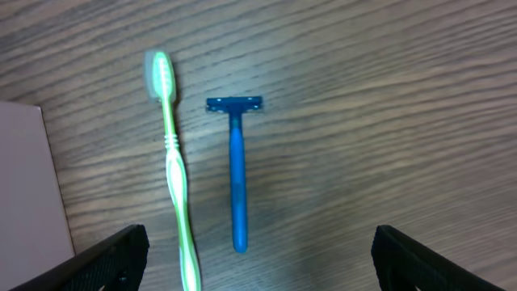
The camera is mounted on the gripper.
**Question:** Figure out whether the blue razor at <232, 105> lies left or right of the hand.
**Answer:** I'd say left.

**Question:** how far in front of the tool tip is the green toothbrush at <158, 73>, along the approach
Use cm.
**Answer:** Approx. 10.5 centimetres.

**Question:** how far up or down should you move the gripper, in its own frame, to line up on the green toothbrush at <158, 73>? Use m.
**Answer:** Go 0.042 metres up.

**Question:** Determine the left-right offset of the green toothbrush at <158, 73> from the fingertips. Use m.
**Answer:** Should be 0.065 metres to the left.

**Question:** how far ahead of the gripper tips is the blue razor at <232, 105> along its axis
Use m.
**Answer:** Still 0.110 metres.

